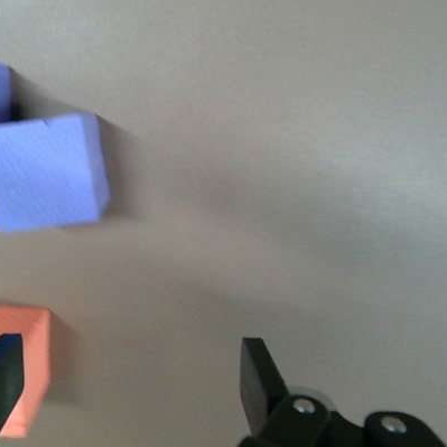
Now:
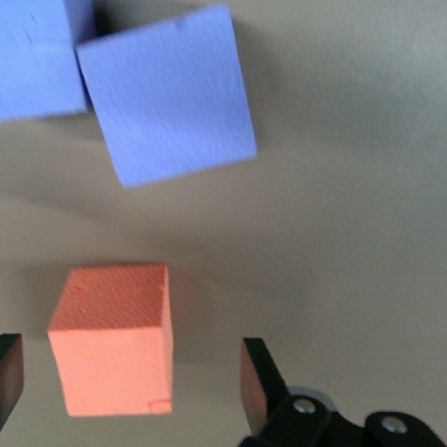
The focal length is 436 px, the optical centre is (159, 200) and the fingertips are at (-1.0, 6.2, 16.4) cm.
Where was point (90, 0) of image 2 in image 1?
[7, 97]
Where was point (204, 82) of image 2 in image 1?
[62, 162]
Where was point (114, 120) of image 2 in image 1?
out of view
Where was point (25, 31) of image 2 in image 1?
out of view
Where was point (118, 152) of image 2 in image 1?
out of view
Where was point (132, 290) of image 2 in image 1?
[11, 325]
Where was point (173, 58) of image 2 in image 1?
[41, 144]
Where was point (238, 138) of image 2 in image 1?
[83, 204]
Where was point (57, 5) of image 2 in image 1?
out of view
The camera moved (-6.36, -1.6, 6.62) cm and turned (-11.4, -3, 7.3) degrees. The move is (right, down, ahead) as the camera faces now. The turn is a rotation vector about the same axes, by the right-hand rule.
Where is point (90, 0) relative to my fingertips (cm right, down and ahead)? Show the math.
Same point in image 1: (7, 97)
Lens distortion: small
Without the rotation = (7, 97) rotated by (11.4, 3, -7.3) degrees = (5, 23)
Parallax in x = 5 - 90 = -85 px
Pixels from centre = 5 - 159 = -154 px
Depth = (focal length * move right - pixels from centre * move ahead) / parallax = (436 * (-6.36) - (-154) * 6.62) / (-85) = (-2772.96 - (-1019.48)) / (-85) = -1753.48 / (-85) = 20.6 cm
Right of the camera = (x - centre x) * depth / focal length = (90 - 159) * 20.6 / 436 = -3.3 cm
Down from the camera = (y - centre y) * depth / focal length = (0 - 200) * 20.6 / 436 = -9.4 cm
From the fingertips = (right, down, depth) - fingertips = (-3.3, -9.4, 20.6) - (-1.0, 6.2, 16.4) = (-2.3, -15.6, 4.2) cm
Between the fingers? no
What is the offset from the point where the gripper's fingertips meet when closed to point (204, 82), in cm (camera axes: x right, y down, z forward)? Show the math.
Same point in image 1: (62, 162)
Lens distortion: small
Without the rotation = (62, 162) rotated by (11.4, 3, -7.3) degrees = (73, 85)
Parallax in x = 73 - 204 = -131 px
Pixels from centre = 73 - 159 = -86 px
Depth = (focal length * move right - pixels from centre * move ahead) / parallax = (436 * (-6.36) - (-86) * 6.62) / (-131) = (-2772.96 - (-569.32)) / (-131) = -2203.64 / (-131) = 16.8 cm
Right of the camera = (x - centre x) * depth / focal length = (204 - 159) * 16.8 / 436 = 1.7 cm
Down from the camera = (y - centre y) * depth / focal length = (82 - 200) * 16.8 / 436 = -4.5 cm
From the fingertips = (right, down, depth) - fingertips = (1.7, -4.5, 16.8) - (-1.0, 6.2, 16.4) = (2.7, -10.7, 0.4) cm
Between the fingers? no
